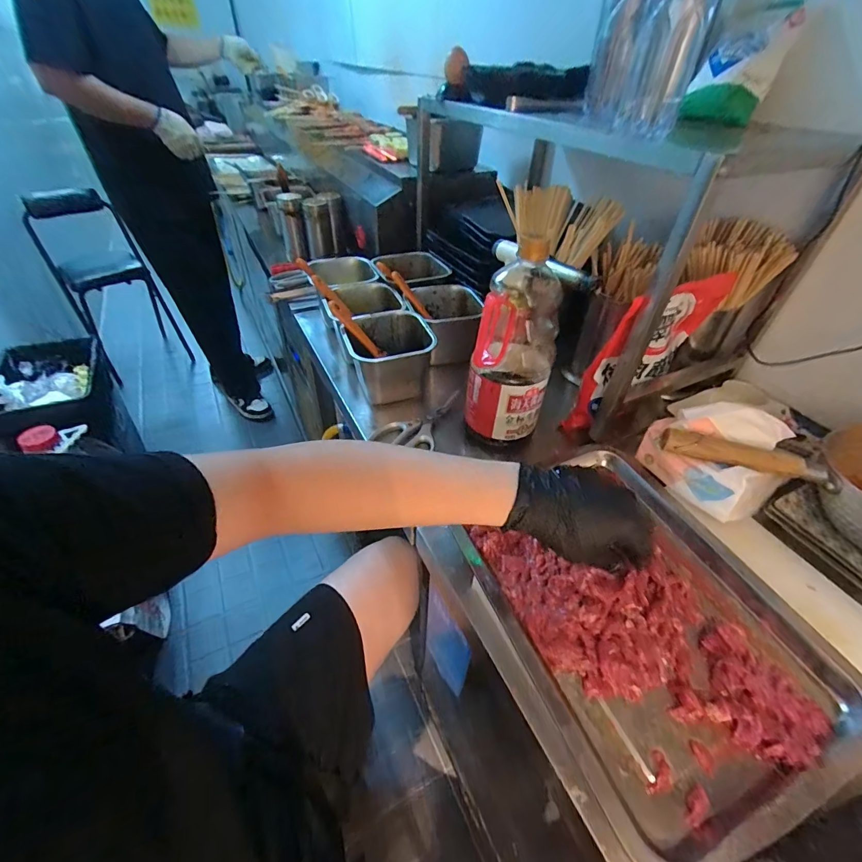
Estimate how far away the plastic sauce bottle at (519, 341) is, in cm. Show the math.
Endpoints: (535, 262), (492, 442)
Physical size ≈ 24.2 cm
Size in pixels = √((535 − 492)² + (442 − 262)²) = 185 px
Focal length ≈ 410 px
Distance from the camera = focal length × physical size / size in pixels = 410 × 24.2 / 185 = 53.6 cm
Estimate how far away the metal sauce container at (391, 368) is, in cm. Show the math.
Endpoints: (387, 311), (387, 405)
Physical size ≈ 15.3 cm
Size in pixels = 405 − 311 = 94 px
Distance from the camera = focal length × physical size / size in pixels = 410 × 15.3 / 94 = 66.7 cm
